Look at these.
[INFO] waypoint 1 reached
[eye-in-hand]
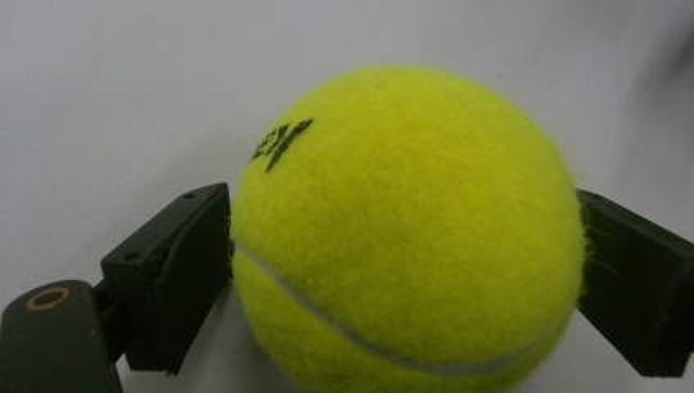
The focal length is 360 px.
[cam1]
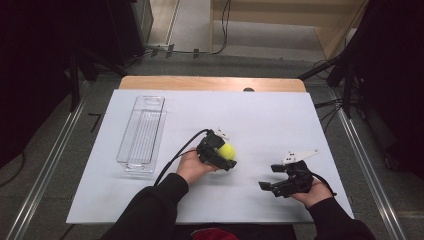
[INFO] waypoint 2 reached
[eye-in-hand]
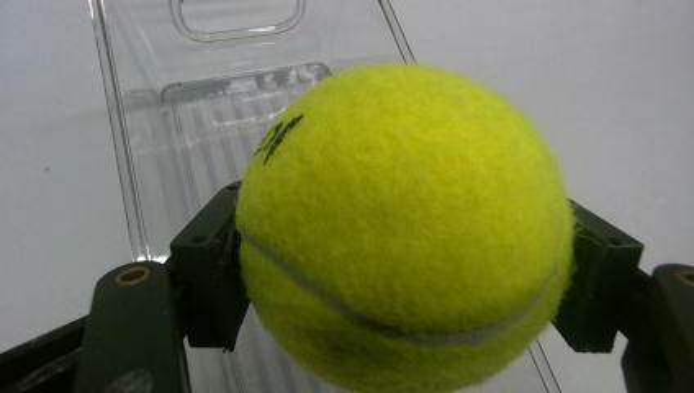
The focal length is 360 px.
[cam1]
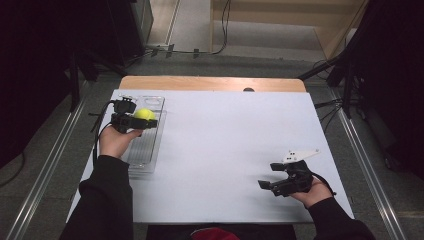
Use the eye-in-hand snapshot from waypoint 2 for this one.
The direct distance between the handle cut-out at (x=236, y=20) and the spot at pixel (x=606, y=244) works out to 221 mm.
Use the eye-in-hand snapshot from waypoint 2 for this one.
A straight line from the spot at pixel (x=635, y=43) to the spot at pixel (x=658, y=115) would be 64 mm long.
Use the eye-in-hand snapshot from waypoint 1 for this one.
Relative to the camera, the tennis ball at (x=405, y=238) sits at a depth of 42 mm.
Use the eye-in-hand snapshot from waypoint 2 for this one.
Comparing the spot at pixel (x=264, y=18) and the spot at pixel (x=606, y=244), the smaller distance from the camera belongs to the spot at pixel (x=606, y=244).
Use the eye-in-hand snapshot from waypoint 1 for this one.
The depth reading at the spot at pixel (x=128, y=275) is 58 mm.
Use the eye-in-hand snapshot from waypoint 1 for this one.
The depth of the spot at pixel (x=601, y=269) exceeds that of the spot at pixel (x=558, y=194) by 24 mm.
